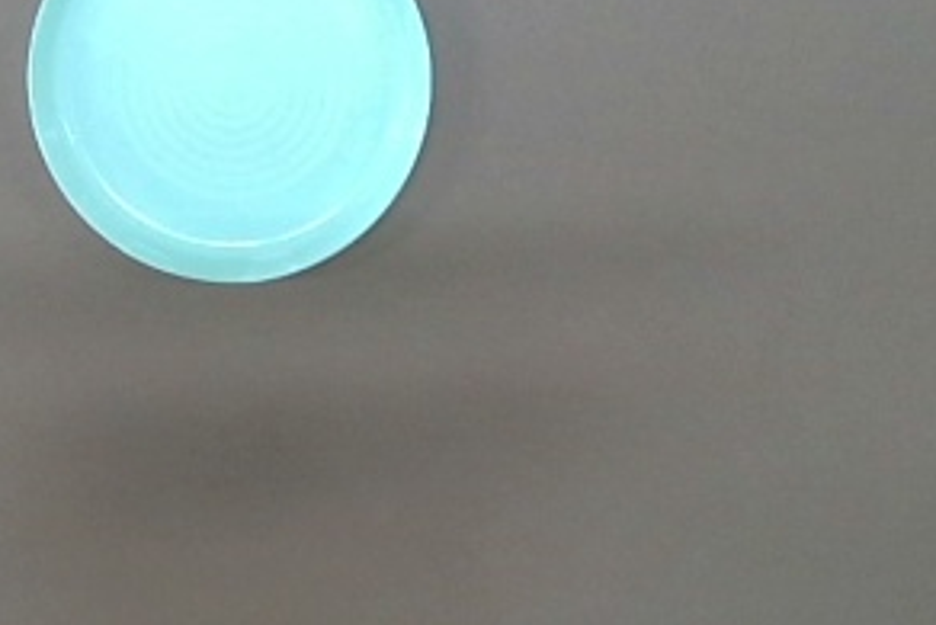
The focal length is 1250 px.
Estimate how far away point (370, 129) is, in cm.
58.8
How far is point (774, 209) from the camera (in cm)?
59.3
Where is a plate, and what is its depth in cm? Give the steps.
Location: (229, 59)
Edges: (30, 80), (431, 80)
Size in the image = 431 - 30 = 401 px
True size: about 18.5 cm
Depth = focal length * true size / size in the image = 1250 * 18.5 / 401 = 57.7 cm
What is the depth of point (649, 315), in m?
0.604
